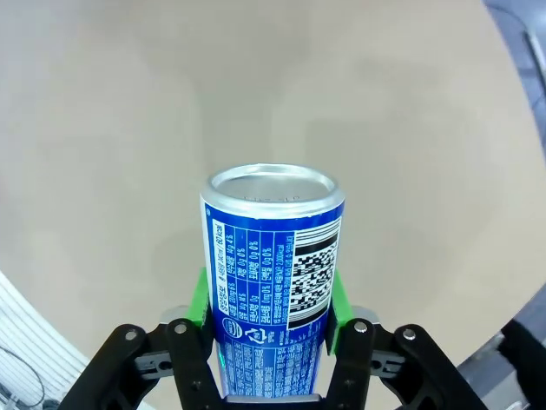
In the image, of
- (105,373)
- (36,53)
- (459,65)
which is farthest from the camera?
(459,65)

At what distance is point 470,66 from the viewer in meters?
0.25

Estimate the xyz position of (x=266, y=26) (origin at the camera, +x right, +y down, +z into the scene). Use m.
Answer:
(-0.005, -0.144, 0.226)

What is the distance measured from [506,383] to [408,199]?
292.5 centimetres

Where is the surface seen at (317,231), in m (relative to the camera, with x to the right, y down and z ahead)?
(0.014, 0.008, 0.096)

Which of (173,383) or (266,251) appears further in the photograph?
(173,383)

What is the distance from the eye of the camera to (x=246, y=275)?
0.323ft

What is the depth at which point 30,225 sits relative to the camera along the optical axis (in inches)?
9.73

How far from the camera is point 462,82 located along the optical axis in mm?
255

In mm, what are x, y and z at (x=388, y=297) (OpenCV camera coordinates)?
(126, 101, 318)

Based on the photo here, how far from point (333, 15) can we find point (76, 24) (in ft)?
0.73

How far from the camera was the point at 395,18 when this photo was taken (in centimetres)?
23.2

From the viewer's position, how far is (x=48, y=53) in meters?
0.20

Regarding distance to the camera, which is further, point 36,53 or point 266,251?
point 36,53

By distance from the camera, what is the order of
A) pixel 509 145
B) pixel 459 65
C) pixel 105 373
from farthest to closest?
pixel 509 145, pixel 459 65, pixel 105 373

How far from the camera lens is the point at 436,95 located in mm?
257

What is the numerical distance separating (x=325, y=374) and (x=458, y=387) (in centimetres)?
31.5

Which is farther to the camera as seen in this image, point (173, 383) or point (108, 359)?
point (173, 383)

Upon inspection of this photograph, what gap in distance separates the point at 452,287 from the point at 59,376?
70.2cm

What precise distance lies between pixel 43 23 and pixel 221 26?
6.66 inches

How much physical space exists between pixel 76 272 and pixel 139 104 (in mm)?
176

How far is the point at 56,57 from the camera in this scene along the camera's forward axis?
208 millimetres

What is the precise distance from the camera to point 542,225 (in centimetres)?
32.4
